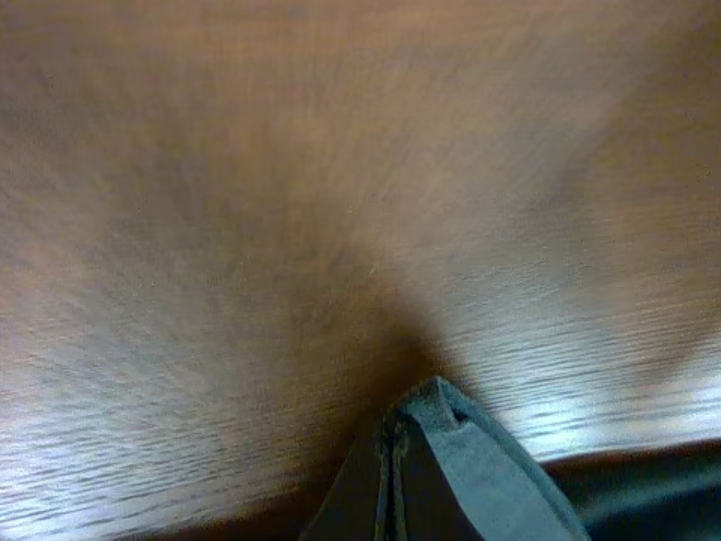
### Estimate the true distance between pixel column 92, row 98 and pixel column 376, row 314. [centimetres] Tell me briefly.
Pixel column 92, row 98 and pixel column 376, row 314 are 10.5 centimetres apart.

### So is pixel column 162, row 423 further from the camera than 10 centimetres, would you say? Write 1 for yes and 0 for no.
1

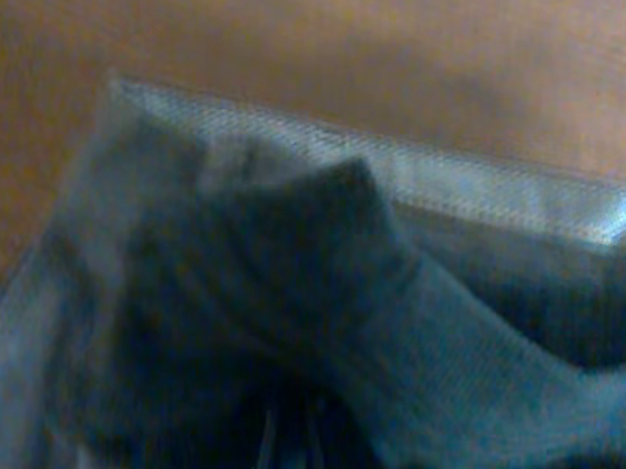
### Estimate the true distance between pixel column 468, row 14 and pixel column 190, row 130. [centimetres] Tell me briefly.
Pixel column 468, row 14 and pixel column 190, row 130 are 17.9 centimetres apart.

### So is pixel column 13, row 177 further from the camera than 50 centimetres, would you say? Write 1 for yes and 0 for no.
0

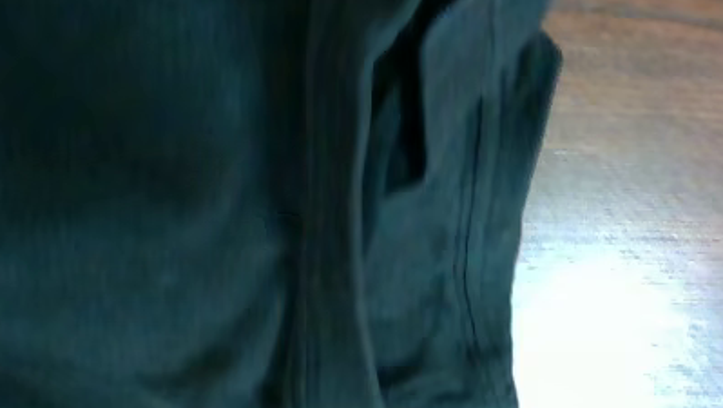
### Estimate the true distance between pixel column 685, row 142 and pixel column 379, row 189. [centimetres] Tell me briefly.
Pixel column 685, row 142 and pixel column 379, row 189 are 11.7 centimetres apart.

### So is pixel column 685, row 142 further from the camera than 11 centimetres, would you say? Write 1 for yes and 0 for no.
1

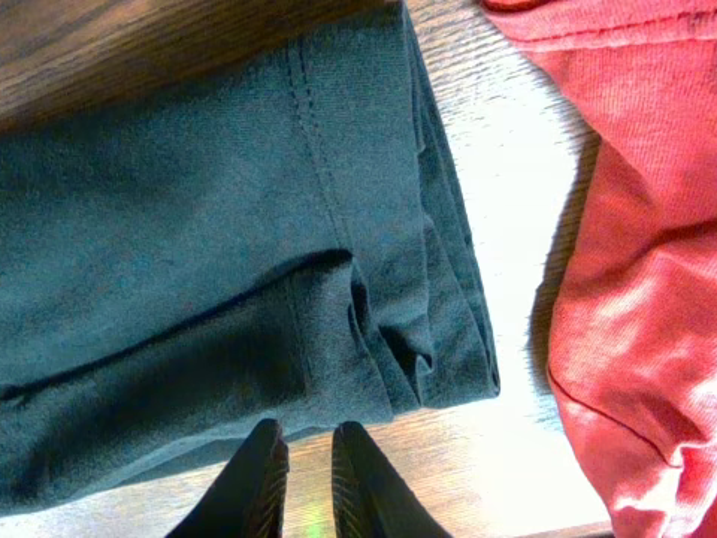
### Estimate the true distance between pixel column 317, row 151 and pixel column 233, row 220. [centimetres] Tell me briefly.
Pixel column 317, row 151 and pixel column 233, row 220 are 3.2 centimetres apart.

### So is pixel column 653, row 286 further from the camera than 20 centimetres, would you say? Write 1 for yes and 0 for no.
0

